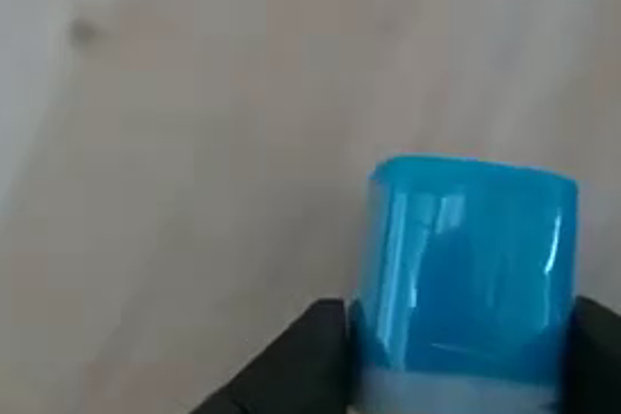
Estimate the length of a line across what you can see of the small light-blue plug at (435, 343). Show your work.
Real span ≈ 2.6 cm
Endpoints: (355, 335), (563, 356)
Apparent span = sqrt((563 - 355)^2 + (356 - 335)^2) = 209 px
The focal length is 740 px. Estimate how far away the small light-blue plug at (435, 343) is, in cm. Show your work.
Distance from the camera = focal length * real span / apparent span = 740 * 2.6 / 209 = 9.2 cm
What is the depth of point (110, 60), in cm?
12.3
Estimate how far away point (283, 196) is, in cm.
12.2
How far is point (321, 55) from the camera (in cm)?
12.5
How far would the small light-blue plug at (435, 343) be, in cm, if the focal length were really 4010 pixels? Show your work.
Distance from the camera = focal length * real span / apparent span = 4010 * 2.6 / 209 = 49.9 cm
